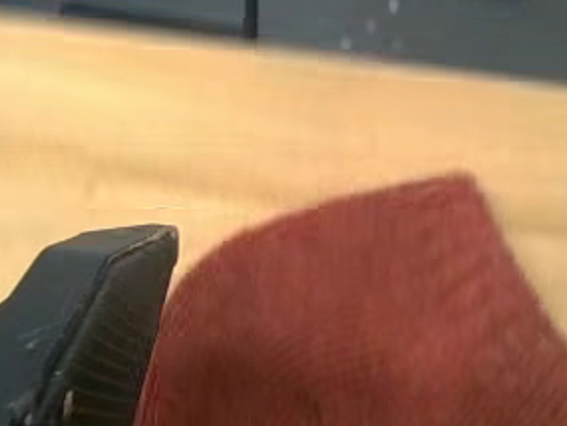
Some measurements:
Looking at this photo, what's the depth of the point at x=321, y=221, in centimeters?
13.1 cm.

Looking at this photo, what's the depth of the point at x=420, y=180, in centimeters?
13.7 cm.

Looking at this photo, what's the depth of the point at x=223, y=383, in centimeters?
11.3 cm.

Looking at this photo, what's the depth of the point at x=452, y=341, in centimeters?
11.8 cm.

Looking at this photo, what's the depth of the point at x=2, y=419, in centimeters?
6.2 cm.

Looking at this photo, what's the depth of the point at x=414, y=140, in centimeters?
14.3 cm.

